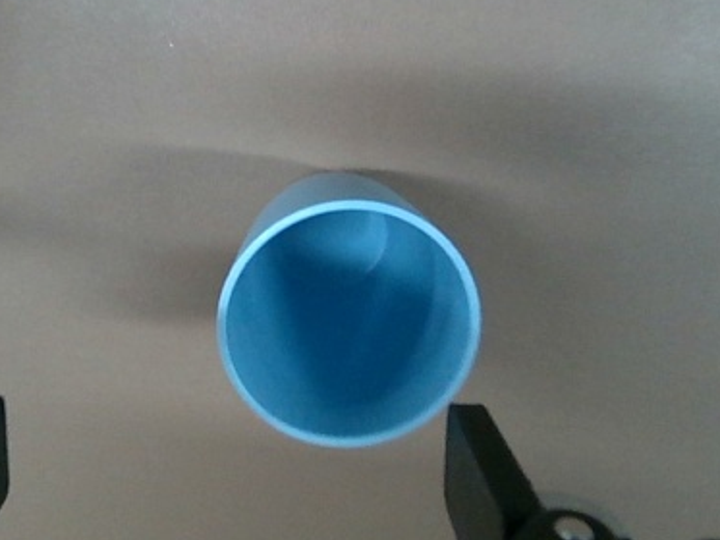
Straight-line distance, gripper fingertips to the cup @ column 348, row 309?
165 mm from the fingertips.

